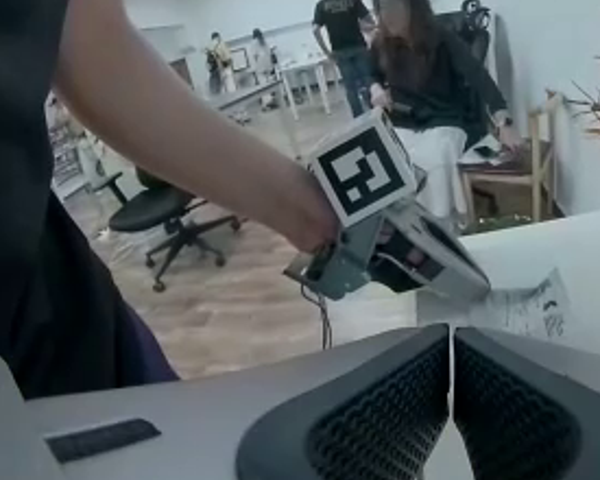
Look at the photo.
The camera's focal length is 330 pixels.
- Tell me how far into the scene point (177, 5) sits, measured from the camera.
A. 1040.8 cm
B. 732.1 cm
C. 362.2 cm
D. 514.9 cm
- D
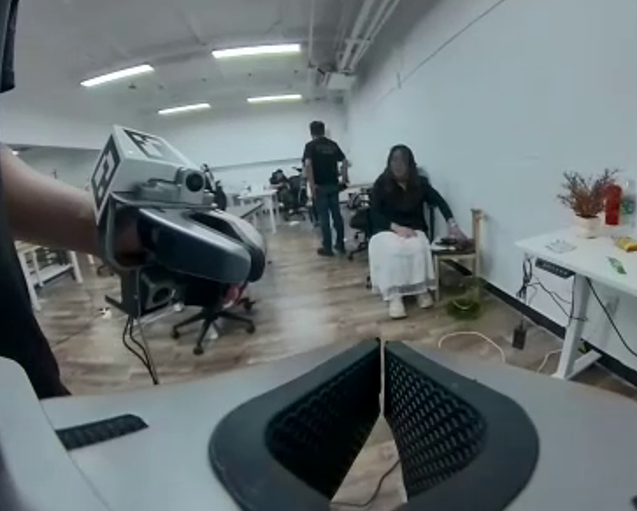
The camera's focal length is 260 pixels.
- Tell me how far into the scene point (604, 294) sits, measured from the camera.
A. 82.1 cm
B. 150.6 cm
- A
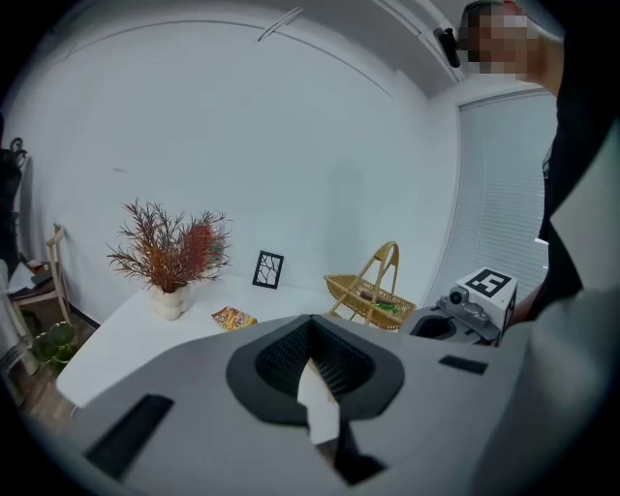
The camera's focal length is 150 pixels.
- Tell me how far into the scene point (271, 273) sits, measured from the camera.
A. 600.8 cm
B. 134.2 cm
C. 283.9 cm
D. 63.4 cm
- D
